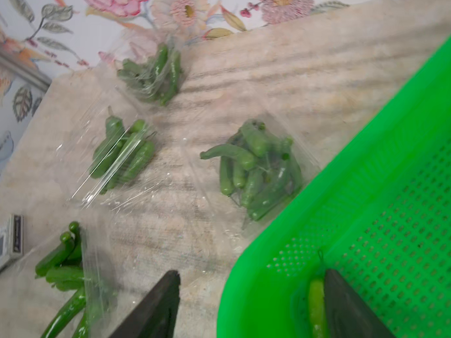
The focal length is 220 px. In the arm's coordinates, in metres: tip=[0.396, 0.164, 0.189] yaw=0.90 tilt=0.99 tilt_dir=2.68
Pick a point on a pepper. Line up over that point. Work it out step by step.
Pepper: pixel (315, 312)
Going straight down, the gripper lands at: (296, 287)
Gap right in the picture ≈ 0.017 m
Gap up in the picture ≈ -0.021 m
Picture right, in the arm's axes = (cos(yaw), sin(yaw)) = (cos(0.90), sin(0.90)) = (0.622, 0.783)
Picture up, in the arm's axes = (-sin(yaw), cos(yaw)) = (-0.783, 0.622)
Move = gap right × picture right + gap up × picture up = 0.017 × (0.622, 0.783) + (-0.021) × (-0.783, 0.622) = (0.027, 0.000) m
Goal = tip + move = (0.396, 0.164) + (0.027, 0.000) = (0.423, 0.164) m
Distance to move = √(0.027² + 0.000²) = 0.027 m
Lined up before the move (within 0.02 m)? 0.027 ≥ 0.02, so no
